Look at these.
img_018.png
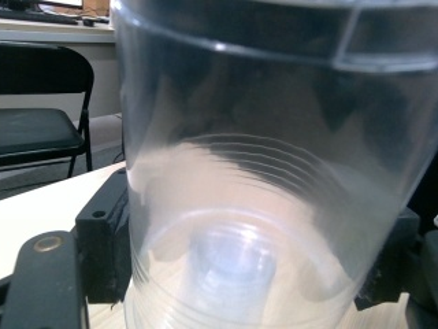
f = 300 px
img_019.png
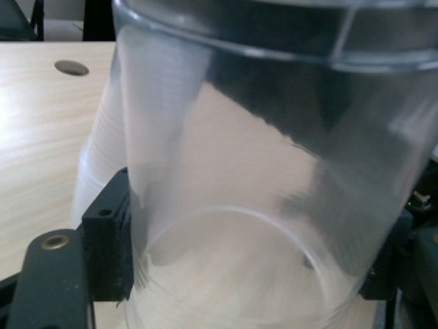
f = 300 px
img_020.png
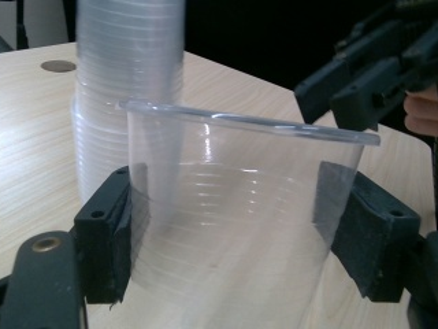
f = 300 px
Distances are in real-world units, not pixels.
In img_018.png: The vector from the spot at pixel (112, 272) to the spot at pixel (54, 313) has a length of 1 in.
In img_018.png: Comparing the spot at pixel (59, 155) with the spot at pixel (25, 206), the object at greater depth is the spot at pixel (59, 155).
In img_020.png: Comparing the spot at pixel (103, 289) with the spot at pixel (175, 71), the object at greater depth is the spot at pixel (175, 71).
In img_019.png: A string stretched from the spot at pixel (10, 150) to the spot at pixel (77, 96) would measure 5 in.
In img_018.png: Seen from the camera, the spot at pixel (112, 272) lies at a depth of 3 in.
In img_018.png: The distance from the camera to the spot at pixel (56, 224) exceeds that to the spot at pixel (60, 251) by 13 in.
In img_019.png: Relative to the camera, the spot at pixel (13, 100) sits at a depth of 13 in.
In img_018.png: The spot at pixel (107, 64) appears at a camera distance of 67 in.
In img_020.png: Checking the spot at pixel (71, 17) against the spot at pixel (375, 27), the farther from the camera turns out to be the spot at pixel (71, 17).
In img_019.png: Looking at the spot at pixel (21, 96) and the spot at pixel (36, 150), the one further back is the spot at pixel (21, 96).
